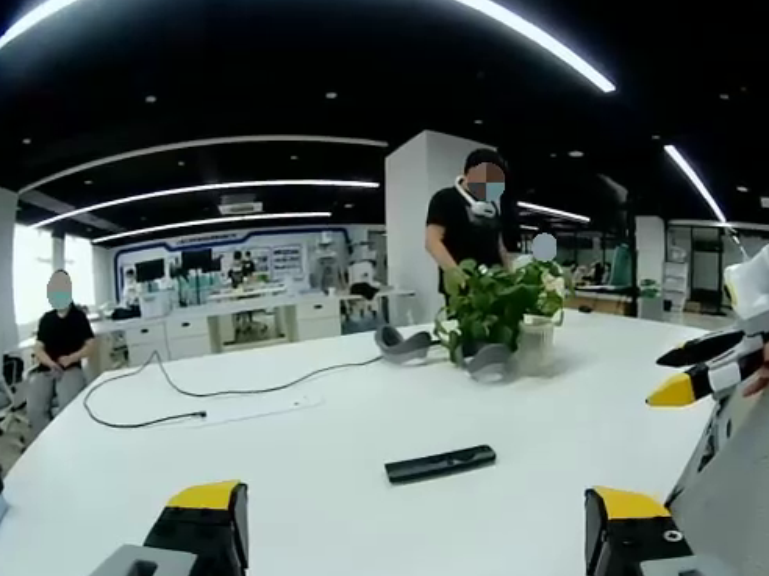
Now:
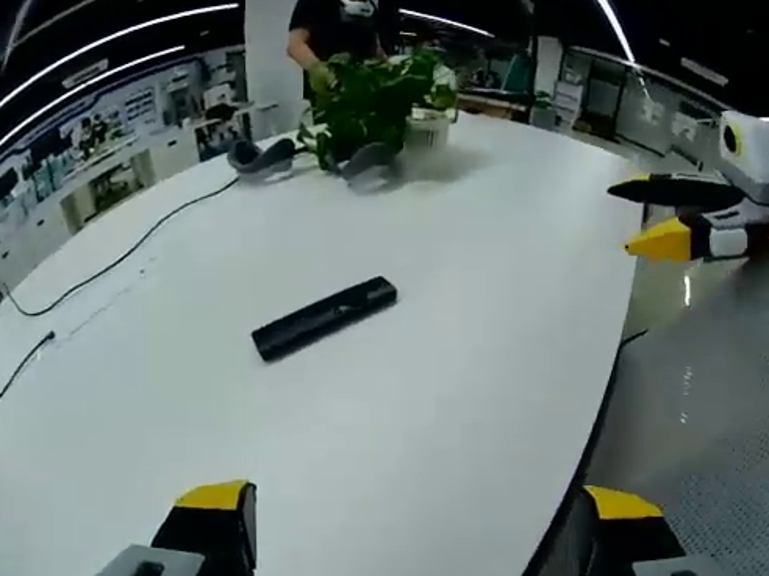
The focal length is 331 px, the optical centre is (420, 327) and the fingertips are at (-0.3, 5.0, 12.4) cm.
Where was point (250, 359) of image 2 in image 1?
[378, 481]
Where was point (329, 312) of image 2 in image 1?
[443, 462]
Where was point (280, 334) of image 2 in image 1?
[405, 469]
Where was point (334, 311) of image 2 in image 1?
[447, 462]
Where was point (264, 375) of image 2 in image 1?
[387, 492]
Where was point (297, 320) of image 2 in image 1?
[419, 463]
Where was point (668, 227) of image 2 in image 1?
[674, 378]
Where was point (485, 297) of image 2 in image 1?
[564, 465]
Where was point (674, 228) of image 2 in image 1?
[679, 378]
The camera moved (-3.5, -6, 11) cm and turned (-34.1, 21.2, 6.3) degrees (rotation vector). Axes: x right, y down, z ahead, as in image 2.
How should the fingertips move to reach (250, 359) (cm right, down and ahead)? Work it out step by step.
Same point in image 1: (378, 481)
Lens distortion: too large to triangulate
Estimated depth ≈ 27.5 cm
Right of the camera ≈ -15.6 cm
Down from the camera ≈ 3.0 cm
From the fingertips = (right, down, depth) - fingertips = (-15.6, 3.0, 27.5) - (-0.3, 5.0, 12.4) = (-15.3, -2.0, 15.1) cm
Between the fingers? no
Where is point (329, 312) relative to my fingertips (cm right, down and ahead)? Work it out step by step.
Same point in image 1: (443, 462)
Lens distortion: too large to triangulate
Estimated depth ≈ 30.5 cm
Right of the camera ≈ -8.7 cm
Down from the camera ≈ -1.4 cm
From the fingertips = (right, down, depth) - fingertips = (-8.7, -1.4, 30.5) - (-0.3, 5.0, 12.4) = (-8.4, -6.4, 18.1) cm
Between the fingers? no
